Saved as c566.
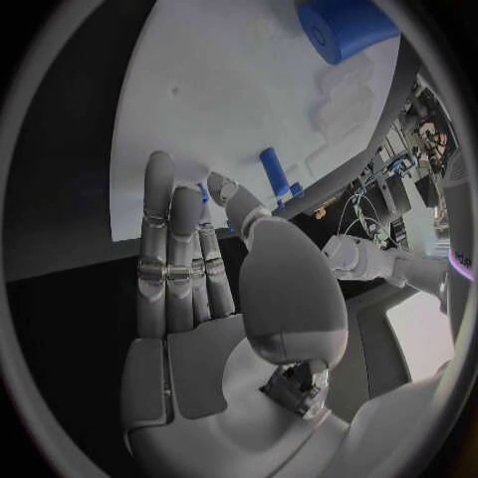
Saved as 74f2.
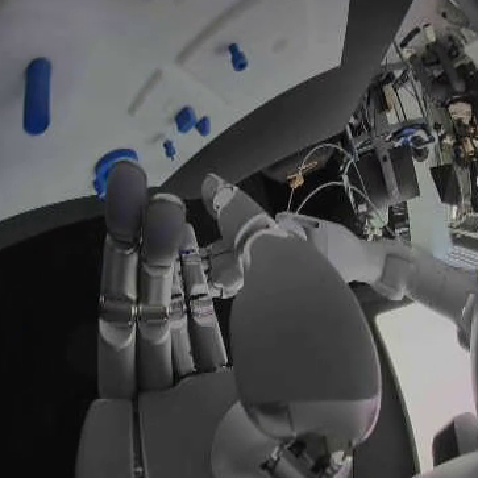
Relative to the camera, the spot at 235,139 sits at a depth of 14 in.
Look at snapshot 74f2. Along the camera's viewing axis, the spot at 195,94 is 7 in out.
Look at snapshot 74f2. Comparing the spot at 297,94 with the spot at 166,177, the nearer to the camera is the spot at 297,94.
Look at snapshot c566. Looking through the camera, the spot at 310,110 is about 4 in away.
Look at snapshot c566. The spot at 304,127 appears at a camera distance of 5 in.
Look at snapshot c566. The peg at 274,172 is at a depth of 5 in.
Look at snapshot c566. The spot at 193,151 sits 4 in from the camera.
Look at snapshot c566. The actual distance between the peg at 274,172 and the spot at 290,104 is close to 2 in.
